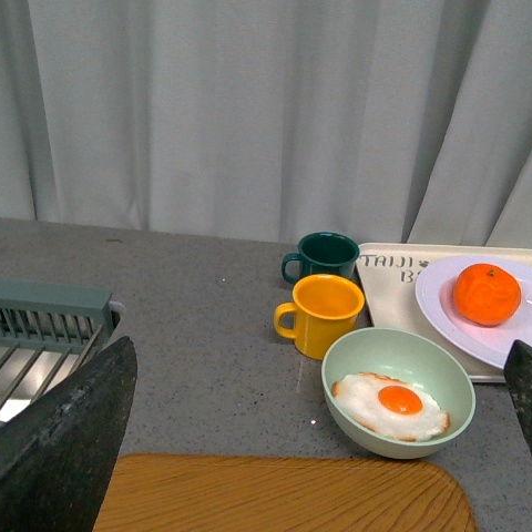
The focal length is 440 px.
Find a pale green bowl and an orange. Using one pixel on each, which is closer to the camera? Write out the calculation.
Pale green bowl: at (396, 354), depth ≈ 44.6 cm
Orange: at (488, 293), depth ≈ 51.5 cm
Compare the depths: 44.6 < 51.5
Closer: pale green bowl
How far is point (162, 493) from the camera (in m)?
0.336
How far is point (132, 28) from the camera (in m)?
0.557
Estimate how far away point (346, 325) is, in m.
0.458
